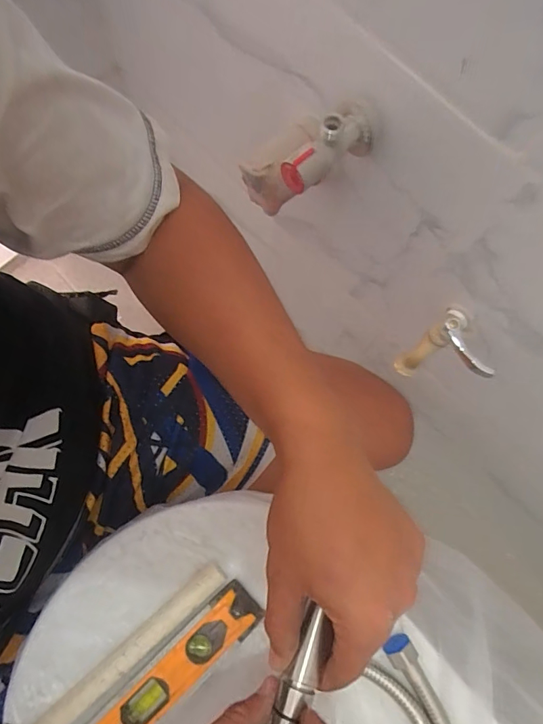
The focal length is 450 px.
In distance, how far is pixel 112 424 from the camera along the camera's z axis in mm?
444

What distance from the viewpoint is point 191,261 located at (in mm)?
319

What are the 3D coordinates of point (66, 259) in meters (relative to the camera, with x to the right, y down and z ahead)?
(-0.402, -0.196, 0.874)

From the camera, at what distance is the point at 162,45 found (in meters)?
0.59

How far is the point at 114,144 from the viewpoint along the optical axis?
0.29m

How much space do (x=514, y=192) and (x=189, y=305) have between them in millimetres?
241

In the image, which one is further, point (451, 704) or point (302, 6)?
point (302, 6)

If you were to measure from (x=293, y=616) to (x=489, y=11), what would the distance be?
0.38m

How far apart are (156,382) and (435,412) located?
405mm

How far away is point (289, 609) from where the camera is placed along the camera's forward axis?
0.811ft

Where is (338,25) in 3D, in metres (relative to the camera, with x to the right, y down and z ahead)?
(0.051, -0.263, 0.380)

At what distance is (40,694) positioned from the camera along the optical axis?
1.072 feet

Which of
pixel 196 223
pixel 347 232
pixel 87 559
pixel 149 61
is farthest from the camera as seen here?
pixel 149 61

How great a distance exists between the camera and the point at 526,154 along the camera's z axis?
30.7 centimetres

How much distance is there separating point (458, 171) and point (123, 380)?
0.35 m

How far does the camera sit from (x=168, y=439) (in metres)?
0.46

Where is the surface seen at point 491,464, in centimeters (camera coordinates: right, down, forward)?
(30.6, 14.5, 62.8)

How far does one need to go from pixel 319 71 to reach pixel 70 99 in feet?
0.99

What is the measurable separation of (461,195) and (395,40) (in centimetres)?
11.7

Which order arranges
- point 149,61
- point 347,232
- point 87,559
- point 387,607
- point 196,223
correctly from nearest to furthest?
point 387,607, point 196,223, point 87,559, point 347,232, point 149,61

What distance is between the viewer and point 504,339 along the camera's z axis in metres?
0.44

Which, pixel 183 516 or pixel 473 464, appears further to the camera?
pixel 473 464

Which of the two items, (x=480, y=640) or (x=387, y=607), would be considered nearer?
(x=387, y=607)
